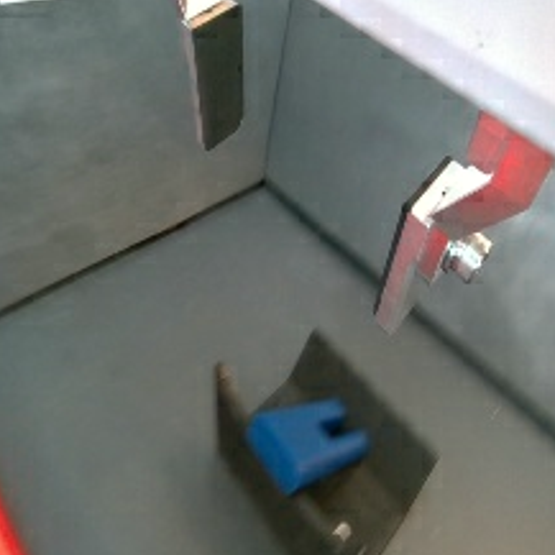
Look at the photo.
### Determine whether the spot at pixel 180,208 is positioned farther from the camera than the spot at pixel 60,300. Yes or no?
yes

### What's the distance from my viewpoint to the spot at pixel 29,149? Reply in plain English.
Close to 383 millimeters.

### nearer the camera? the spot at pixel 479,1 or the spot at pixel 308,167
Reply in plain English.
That would be the spot at pixel 479,1.

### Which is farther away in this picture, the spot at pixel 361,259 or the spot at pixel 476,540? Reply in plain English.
The spot at pixel 361,259 is further away.

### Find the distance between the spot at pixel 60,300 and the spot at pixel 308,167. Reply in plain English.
roughly 301 millimeters

